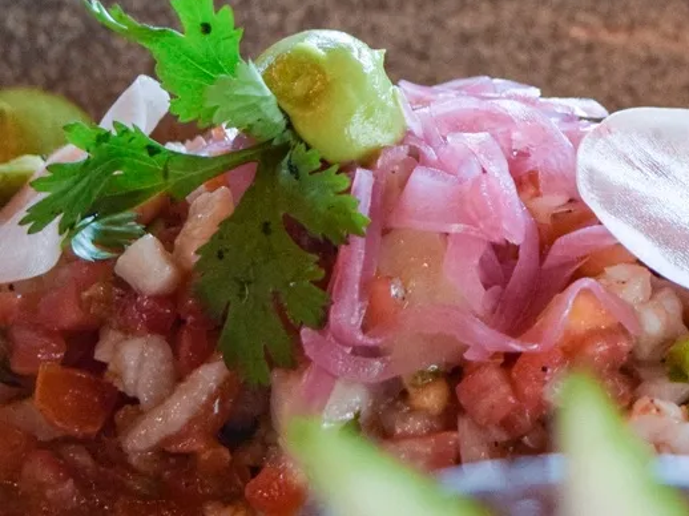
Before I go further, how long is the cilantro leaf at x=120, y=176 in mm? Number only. 31
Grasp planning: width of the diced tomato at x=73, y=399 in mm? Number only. 10
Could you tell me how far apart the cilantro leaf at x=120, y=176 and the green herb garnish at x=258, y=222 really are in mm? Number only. 19
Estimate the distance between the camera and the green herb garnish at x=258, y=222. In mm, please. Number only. 295
